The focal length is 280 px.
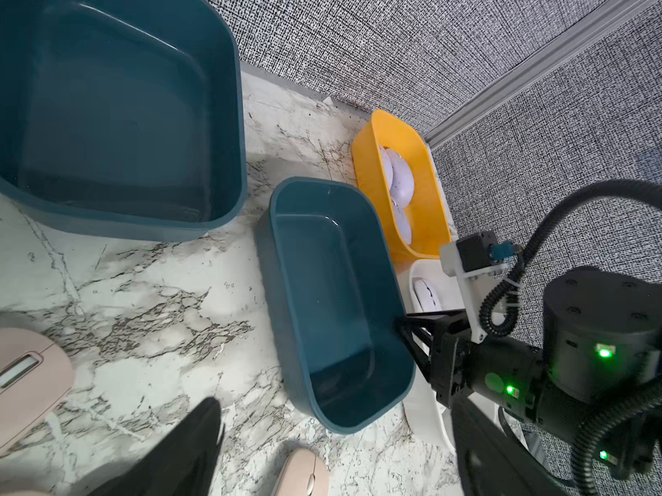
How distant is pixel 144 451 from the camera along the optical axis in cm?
20.1

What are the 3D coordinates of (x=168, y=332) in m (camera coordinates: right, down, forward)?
(-0.138, 0.067, 0.233)

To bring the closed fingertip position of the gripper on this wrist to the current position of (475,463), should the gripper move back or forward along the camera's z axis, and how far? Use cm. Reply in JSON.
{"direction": "back", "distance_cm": 1.8}

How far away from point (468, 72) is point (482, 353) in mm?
566

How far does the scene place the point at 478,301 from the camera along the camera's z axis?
223 millimetres

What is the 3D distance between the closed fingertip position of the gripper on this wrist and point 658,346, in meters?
0.162

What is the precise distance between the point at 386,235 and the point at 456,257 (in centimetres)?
16.3

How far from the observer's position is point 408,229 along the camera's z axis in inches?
17.33

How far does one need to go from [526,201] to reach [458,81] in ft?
0.937

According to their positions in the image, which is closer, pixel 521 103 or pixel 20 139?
pixel 20 139

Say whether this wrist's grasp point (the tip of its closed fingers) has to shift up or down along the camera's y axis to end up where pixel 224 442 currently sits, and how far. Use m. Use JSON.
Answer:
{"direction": "down", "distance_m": 0.104}

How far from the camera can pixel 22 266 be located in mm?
190

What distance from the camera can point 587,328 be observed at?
139mm

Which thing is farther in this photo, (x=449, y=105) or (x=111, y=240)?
(x=449, y=105)

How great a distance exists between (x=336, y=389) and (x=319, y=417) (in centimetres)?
9.3

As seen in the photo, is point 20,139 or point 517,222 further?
point 517,222

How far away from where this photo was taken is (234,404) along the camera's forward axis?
0.249 meters

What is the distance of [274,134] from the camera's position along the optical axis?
37.5cm

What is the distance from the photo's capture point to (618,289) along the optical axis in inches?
5.86

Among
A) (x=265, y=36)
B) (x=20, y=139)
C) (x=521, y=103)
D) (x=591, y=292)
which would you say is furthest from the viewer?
(x=521, y=103)

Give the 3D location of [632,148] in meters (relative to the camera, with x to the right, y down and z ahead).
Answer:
(0.540, -0.168, 0.502)

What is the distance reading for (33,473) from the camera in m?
0.167

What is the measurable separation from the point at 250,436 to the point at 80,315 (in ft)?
0.545

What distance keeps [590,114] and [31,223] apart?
2.701 feet

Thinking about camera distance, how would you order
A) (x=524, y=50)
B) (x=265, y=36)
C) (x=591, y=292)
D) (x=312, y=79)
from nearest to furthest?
(x=591, y=292)
(x=265, y=36)
(x=312, y=79)
(x=524, y=50)

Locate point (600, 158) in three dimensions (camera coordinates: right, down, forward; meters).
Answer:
(0.512, -0.160, 0.532)

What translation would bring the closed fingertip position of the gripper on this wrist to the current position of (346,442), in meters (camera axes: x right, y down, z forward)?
(0.017, 0.154, 0.217)
